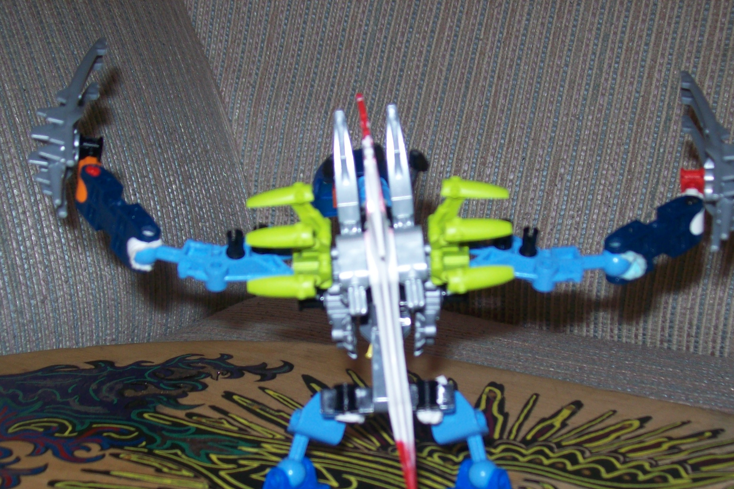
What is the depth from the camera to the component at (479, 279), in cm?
39.6
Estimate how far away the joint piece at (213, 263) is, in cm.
41.2
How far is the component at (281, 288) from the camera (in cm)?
39.6
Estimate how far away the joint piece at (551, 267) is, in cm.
41.2
